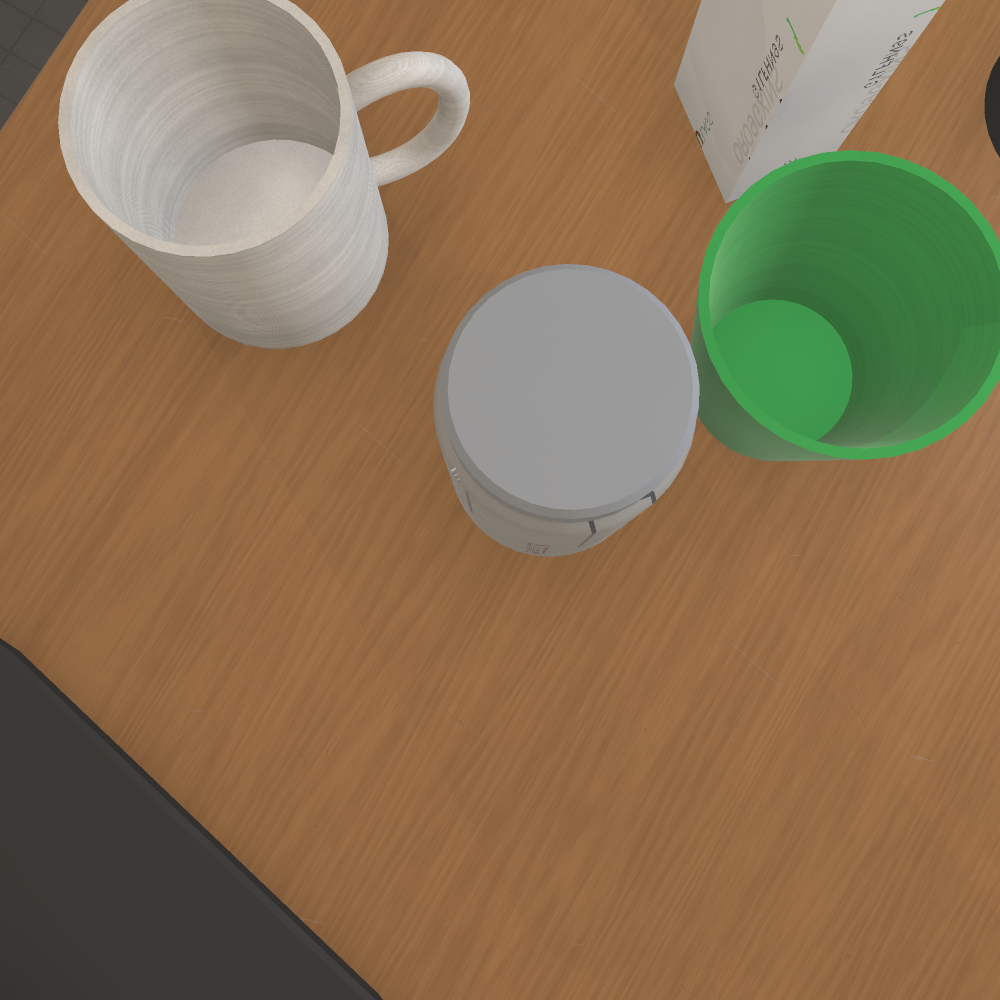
**What's the as-the-crow-flies distance from the surface at (823, 579) to the jar at (564, 407)? Give it in mm. Use a full sentence.**
distance from the surface at (823, 579) to the jar at (564, 407) is roughly 156 millimeters

**Is the mug at (243, 157) more than 300 millimeters from where the picture was taken?**
yes

**If you measured from the camera, would the jar at (564, 407) or the cup at (846, 312) be closer? Use a full sentence.**
Of the jar at (564, 407) and the cup at (846, 312), nearest the camera position is the jar.

**the camera and the surface at (823, 579) less than 200 millimeters apart?**
no

